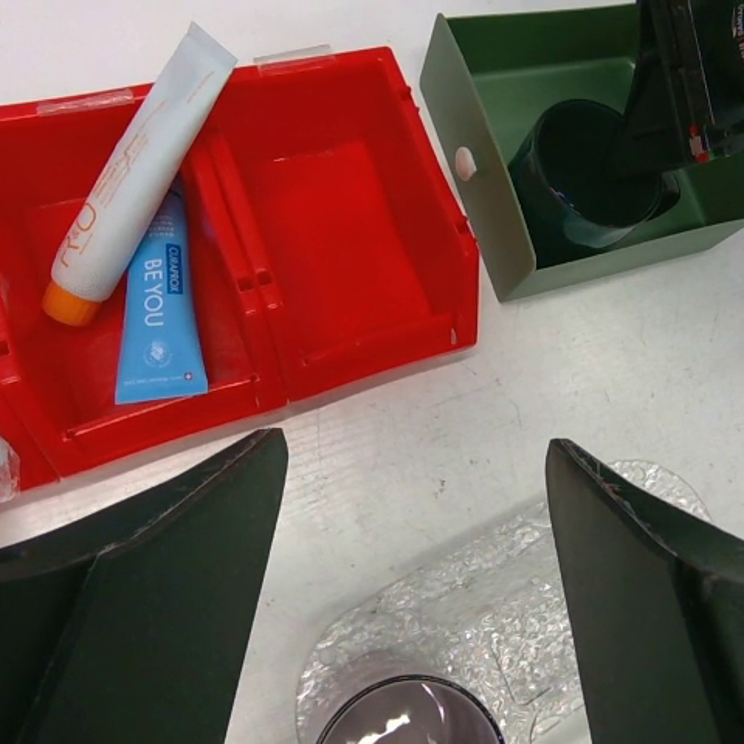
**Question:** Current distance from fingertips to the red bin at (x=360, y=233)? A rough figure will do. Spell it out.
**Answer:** Twenty-eight centimetres.

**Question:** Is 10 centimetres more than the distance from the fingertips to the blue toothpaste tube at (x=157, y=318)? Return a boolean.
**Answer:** False

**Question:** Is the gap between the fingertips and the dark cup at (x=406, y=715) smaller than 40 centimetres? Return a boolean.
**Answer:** True

